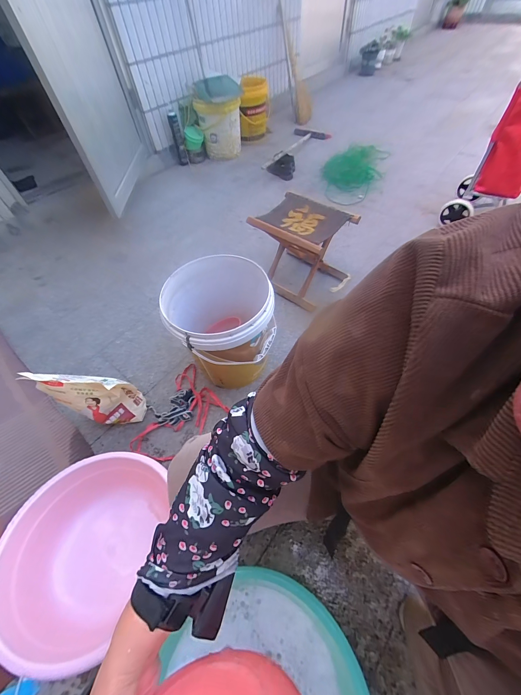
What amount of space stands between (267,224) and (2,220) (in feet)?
5.07

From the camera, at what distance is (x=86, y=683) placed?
549 mm

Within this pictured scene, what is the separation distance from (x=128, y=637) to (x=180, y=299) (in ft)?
2.38

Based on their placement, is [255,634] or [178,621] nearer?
[178,621]

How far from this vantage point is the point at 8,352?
1.11m

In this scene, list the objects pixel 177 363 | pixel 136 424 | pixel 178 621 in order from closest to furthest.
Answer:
pixel 178 621 < pixel 136 424 < pixel 177 363

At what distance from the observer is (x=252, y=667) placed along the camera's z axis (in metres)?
0.30

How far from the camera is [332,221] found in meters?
1.03

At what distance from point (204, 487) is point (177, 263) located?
4.231 feet

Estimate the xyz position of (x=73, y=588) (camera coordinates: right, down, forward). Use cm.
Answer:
(-41.6, 53.5, 59.6)

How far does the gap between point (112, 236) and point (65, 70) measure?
0.68 meters

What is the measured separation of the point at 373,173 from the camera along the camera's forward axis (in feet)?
6.26

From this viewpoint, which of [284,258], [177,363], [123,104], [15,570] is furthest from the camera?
[123,104]

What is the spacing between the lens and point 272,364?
98.9 cm

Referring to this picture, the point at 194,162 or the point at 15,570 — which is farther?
the point at 194,162

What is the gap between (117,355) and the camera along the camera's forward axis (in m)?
1.05

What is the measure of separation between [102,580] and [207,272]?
2.746 feet

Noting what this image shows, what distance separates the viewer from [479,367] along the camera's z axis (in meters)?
0.15

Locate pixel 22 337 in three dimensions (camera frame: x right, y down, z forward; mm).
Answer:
(-1012, -44, 1140)

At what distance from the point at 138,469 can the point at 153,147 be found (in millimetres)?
2233

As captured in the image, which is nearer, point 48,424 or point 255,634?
point 255,634

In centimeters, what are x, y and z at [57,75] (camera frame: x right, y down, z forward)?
(-80.6, -107.9, 106.3)

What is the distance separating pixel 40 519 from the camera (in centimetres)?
62.0
